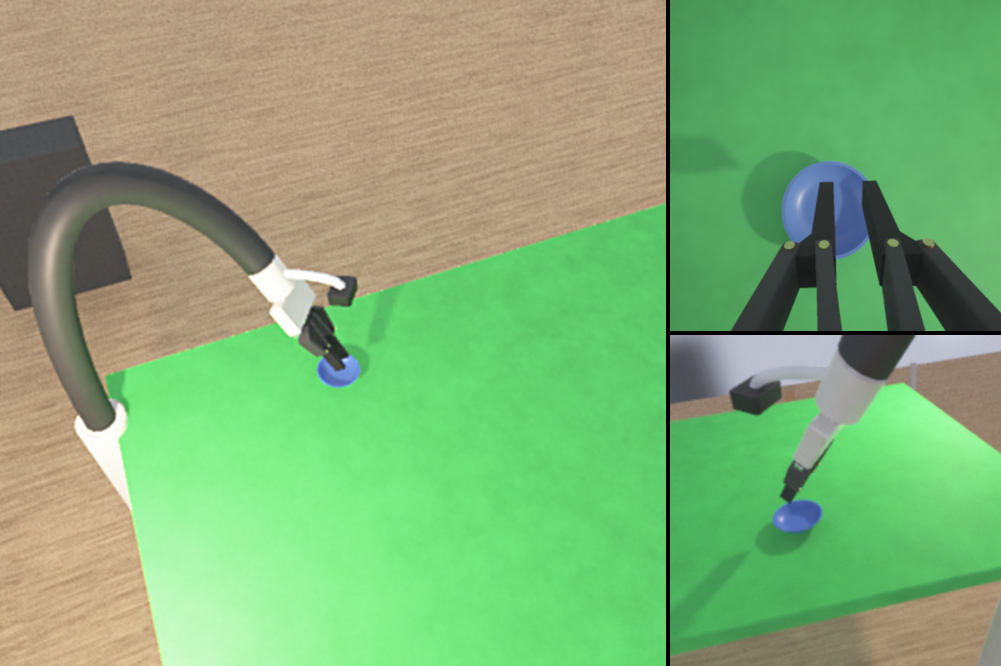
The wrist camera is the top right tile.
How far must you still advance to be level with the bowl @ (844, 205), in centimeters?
3.7 cm

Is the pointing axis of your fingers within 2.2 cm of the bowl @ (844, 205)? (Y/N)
N

